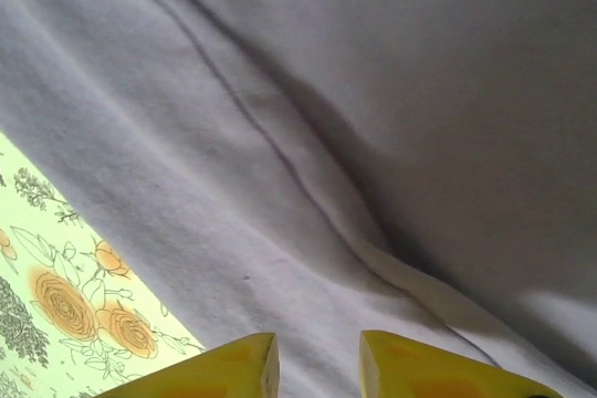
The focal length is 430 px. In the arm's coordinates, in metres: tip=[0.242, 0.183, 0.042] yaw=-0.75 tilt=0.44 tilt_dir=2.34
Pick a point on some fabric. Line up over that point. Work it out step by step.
Fabric: at (286, 114)
Where the gripper would land: (356, 289)
Error right in the image ≈ -0.021 m
Error up in the image ≈ 0.043 m
Image right, in the arm's axes = (cos(yaw), sin(yaw)) = (cos(-0.75), sin(-0.75)) = (0.732, -0.682)
Image up, in the arm's axes = (-sin(yaw), cos(yaw)) = (0.682, 0.732)
Move = error right · image right + error up · image up = -0.021 · (0.732, -0.682) + 0.043 · (0.682, 0.732) = (0.014, 0.046) m
New position = tip + move = (0.242, 0.183) + (0.014, 0.046) = (0.256, 0.229) m
Distance to move = √(0.014² + 0.046²) = 0.048 m
Lined up to begin with (within 0.02 m)? 0.048 ≥ 0.02, so no
